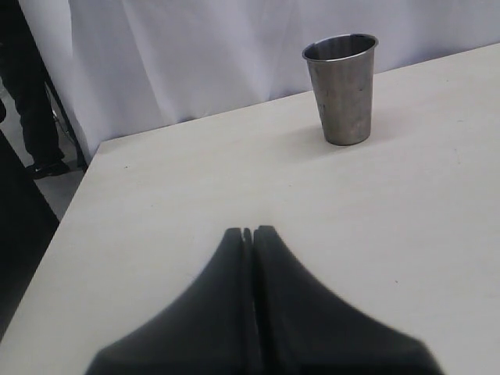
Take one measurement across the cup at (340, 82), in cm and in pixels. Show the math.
True size ≈ 14.3 cm
Edges: (340, 36), (340, 145)
Size in the image = 145 - 36 = 109 px
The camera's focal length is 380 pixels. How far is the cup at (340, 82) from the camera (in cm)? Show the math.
Distance from the camera = focal length · true size / size in the image = 380 · 14.3 / 109 = 49.9 cm
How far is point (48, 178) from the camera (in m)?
2.356
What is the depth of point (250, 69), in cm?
65.5
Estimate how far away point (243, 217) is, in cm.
43.3
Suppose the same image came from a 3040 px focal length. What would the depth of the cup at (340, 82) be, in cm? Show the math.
Distance from the camera = focal length · true size / size in the image = 3040 · 14.3 / 109 = 398.8 cm
